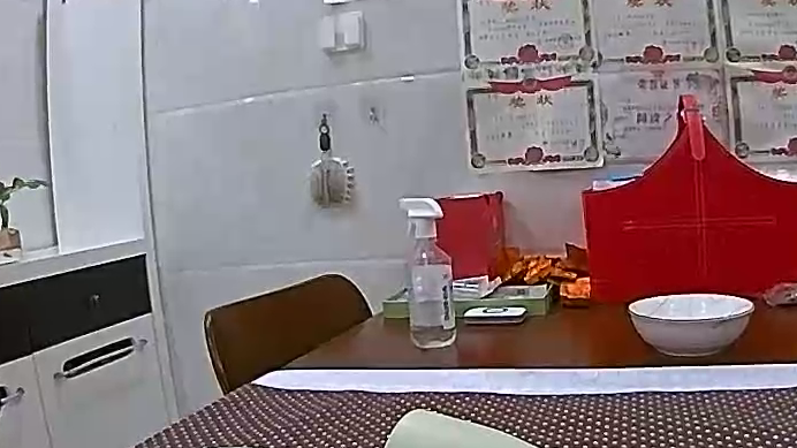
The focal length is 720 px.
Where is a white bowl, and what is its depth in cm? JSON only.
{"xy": [691, 325], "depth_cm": 84.0}
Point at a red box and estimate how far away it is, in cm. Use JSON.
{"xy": [697, 238], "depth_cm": 119.9}
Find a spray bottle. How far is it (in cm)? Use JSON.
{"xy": [429, 279], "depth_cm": 103.5}
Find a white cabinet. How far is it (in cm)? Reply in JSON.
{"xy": [23, 342], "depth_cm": 126.5}
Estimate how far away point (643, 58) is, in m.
1.366
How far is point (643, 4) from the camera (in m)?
1.347
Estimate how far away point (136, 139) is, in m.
1.657
